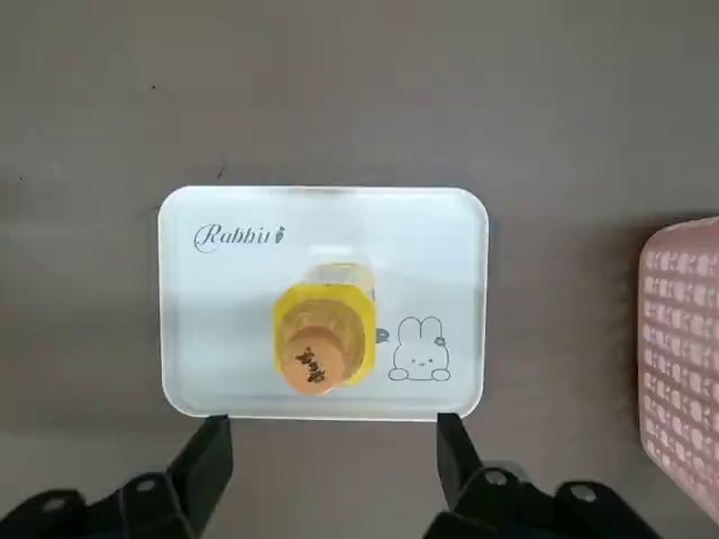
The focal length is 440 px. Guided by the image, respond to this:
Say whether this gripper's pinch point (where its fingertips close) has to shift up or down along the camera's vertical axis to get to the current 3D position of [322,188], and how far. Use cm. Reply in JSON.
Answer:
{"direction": "up", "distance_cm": 13.3}

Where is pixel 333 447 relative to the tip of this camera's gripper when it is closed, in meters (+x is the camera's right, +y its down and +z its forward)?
(-0.019, 0.119, 0.272)

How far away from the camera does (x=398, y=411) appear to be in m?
0.423

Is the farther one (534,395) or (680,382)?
(534,395)

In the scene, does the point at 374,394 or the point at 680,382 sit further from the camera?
the point at 374,394

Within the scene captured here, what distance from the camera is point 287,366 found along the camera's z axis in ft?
0.658

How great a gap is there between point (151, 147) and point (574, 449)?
0.502 metres

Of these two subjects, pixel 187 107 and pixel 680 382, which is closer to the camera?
pixel 680 382

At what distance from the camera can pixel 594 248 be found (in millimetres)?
409

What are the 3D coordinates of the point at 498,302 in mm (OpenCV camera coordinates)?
(131, 30, 414)

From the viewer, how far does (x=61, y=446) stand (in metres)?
0.431

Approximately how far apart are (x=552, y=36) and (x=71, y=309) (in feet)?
1.715

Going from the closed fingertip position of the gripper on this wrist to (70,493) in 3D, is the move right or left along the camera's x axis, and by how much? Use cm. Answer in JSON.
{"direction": "left", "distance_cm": 5.8}

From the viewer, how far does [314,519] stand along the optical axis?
43.4 cm

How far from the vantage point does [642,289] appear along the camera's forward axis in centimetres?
39.7

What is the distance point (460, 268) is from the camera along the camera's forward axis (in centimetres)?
41.0

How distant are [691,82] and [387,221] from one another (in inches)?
12.05

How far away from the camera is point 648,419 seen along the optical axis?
0.396 meters

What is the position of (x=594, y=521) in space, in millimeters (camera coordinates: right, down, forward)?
(46, 50, 85)

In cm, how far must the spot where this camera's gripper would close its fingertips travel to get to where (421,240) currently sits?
27.4

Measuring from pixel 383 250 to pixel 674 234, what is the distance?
249 mm

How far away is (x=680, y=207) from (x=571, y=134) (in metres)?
0.124

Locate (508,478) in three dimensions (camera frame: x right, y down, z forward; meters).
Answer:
(0.033, 0.047, 0.098)

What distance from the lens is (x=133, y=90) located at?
404 mm

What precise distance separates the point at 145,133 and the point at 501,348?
395 millimetres
